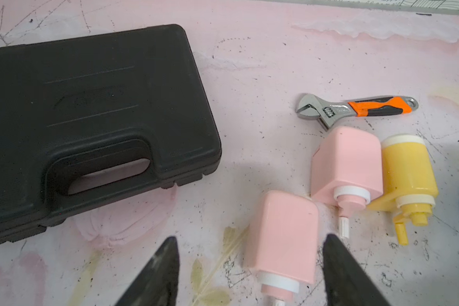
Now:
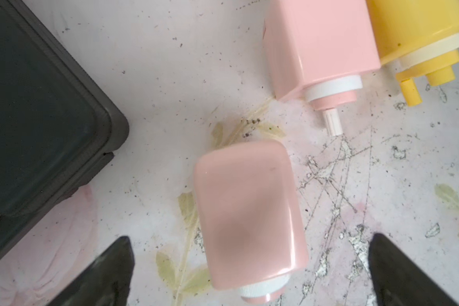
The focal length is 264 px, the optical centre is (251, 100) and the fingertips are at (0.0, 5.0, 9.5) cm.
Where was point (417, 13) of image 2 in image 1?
[408, 173]
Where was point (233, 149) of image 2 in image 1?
[290, 194]
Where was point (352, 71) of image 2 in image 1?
[366, 186]
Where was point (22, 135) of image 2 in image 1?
[186, 135]
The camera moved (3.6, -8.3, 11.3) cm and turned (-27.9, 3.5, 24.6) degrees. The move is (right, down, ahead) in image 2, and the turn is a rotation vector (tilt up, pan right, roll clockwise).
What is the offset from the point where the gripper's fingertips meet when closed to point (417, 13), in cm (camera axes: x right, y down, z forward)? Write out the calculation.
In image 1: (408, 173)
Lens distortion: small, but non-square pixels can throw off triangulation
Depth ~ 15.2 cm
Right of the camera ~ 9.6 cm
Down from the camera ~ -4.7 cm
Offset = (right, down, depth) - fingertips = (9.6, -4.7, 15.2) - (0.0, 5.0, 9.5) = (9.6, -9.7, 5.7) cm
Between the fingers? no
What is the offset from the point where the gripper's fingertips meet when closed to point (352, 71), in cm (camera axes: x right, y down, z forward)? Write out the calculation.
In image 1: (366, 186)
Lens distortion: small, but non-square pixels can throw off triangulation
Depth ~ 14.8 cm
Right of the camera = (x - centre x) * depth / focal length = (352 - 251) * 14.8 / 264 = 5.7 cm
Down from the camera = (y - centre y) * depth / focal length = (71 - 100) * 14.8 / 264 = -1.6 cm
Offset = (right, down, depth) - fingertips = (5.7, -1.6, 14.8) - (0.0, 5.0, 9.5) = (5.7, -6.6, 5.3) cm
Between the fingers? no
